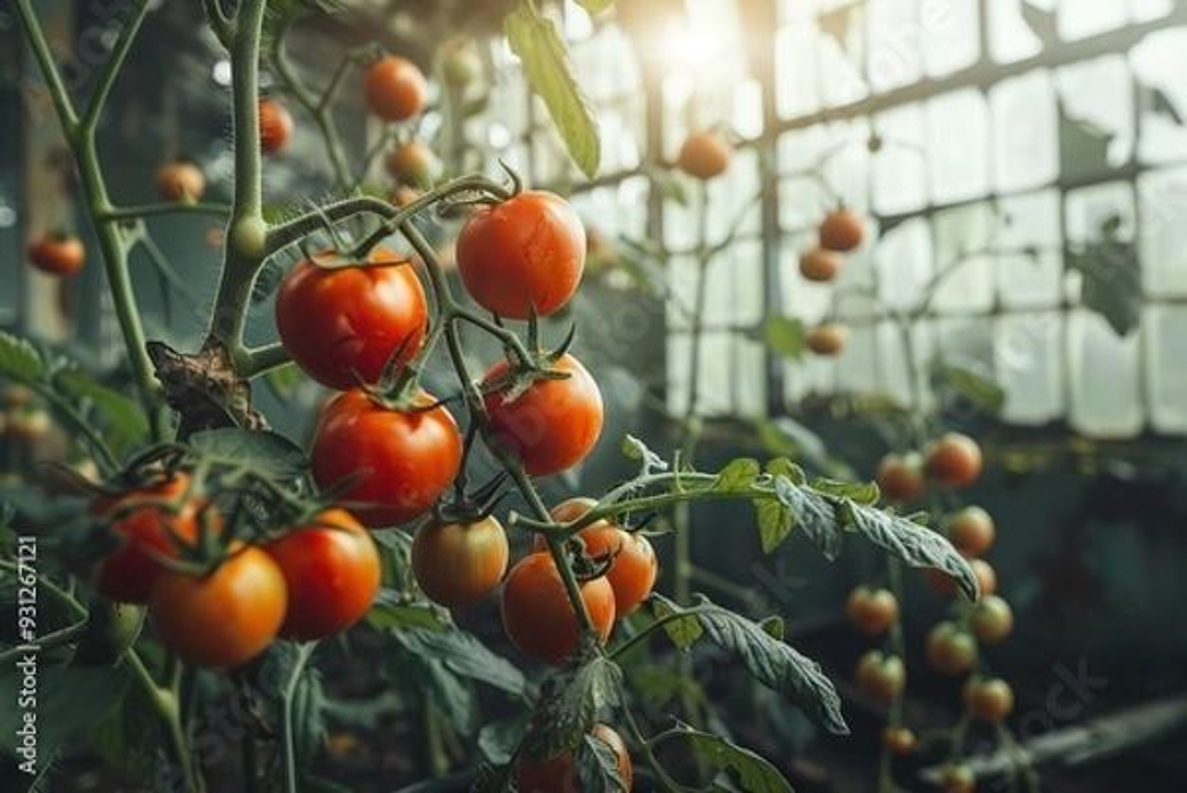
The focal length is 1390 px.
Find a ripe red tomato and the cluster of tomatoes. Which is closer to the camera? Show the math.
Ripe red tomato: pixel (351, 317), depth ≈ 57.1 cm
Cluster of tomatoes: pixel (230, 574), depth ≈ 49.1 cm
Compare the depths: 49.1 < 57.1
Answer: cluster of tomatoes
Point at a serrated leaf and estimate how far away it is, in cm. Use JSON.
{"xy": [776, 665], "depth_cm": 62.2}
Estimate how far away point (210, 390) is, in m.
0.59
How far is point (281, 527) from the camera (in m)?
0.52
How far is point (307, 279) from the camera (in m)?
0.58
